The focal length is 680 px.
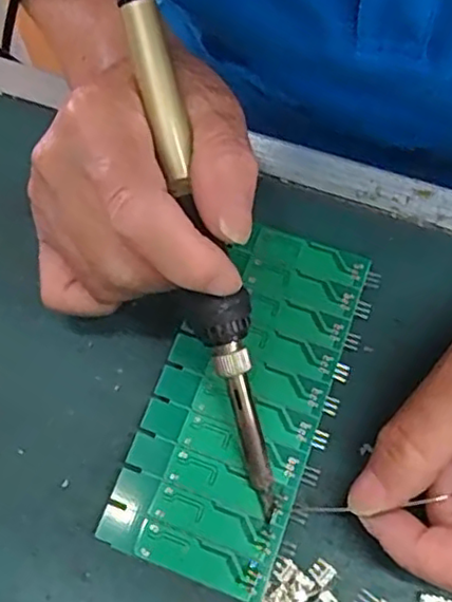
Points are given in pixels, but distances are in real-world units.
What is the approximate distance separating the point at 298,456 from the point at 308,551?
34 mm

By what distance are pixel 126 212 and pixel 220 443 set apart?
0.329ft

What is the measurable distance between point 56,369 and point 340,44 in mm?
179

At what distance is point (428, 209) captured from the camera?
0.984 ft

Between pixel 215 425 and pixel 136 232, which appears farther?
pixel 215 425

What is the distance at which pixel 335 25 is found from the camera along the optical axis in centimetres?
27.5

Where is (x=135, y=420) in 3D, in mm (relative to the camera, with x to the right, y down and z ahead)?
(-36, 48, 274)

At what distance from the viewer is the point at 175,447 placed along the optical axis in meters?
0.257

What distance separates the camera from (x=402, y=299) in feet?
0.945

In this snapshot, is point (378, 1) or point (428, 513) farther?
point (378, 1)

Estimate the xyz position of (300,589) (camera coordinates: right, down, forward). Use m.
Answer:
(0.026, 0.102, 0.243)

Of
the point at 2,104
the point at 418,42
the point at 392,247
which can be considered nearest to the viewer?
the point at 418,42

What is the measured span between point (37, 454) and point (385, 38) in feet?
0.706

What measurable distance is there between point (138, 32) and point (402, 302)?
15.0cm

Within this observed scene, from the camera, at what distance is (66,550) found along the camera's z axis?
255 millimetres

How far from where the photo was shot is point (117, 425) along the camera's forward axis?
27.2 cm

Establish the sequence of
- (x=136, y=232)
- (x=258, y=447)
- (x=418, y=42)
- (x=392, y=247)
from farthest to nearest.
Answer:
(x=392, y=247)
(x=418, y=42)
(x=258, y=447)
(x=136, y=232)

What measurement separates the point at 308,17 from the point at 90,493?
21.0 centimetres

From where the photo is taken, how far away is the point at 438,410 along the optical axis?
0.214 meters

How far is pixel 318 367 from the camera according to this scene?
0.268 m

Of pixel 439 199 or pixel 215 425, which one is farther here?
pixel 439 199

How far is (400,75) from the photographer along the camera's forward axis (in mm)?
289

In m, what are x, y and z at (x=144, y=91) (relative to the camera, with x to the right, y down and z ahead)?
(-0.027, -0.070, 0.225)
